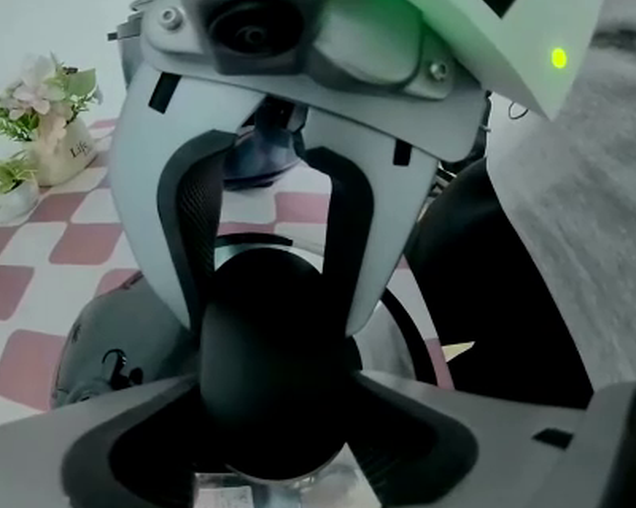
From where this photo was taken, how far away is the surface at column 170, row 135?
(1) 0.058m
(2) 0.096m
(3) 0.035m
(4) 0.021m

(1)

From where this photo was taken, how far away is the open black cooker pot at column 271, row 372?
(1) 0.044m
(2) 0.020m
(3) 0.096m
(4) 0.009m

(3)

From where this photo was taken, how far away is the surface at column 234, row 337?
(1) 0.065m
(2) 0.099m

(2)

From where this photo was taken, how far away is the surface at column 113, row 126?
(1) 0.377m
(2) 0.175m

(1)

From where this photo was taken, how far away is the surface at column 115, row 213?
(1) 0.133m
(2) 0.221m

(2)

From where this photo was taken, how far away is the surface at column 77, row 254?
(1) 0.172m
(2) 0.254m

(1)

